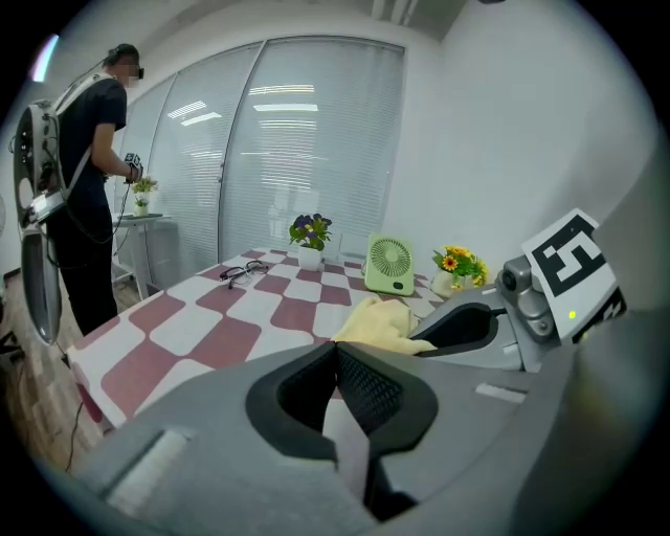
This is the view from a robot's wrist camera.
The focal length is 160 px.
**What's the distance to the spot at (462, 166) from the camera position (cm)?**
59.6 cm

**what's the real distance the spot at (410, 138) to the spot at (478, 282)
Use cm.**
89.6 cm

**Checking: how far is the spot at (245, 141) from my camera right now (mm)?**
797 mm

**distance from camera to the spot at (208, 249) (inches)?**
40.0 in

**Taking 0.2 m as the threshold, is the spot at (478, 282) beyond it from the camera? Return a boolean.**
true

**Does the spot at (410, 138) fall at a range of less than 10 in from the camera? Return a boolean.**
false

